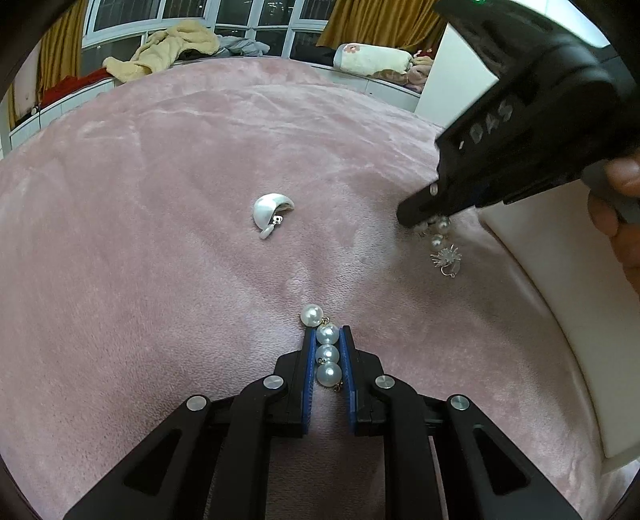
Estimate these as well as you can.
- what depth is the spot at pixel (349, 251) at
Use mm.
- roughly 122 mm
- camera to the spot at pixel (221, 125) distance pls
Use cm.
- roughly 17.8 cm
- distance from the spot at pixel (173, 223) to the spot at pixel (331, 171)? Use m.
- roughly 0.114 m
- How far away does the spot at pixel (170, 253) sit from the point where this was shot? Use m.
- roughly 0.094 m
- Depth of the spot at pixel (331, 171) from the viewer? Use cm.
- roughly 16.7 cm
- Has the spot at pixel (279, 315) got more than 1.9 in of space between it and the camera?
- yes
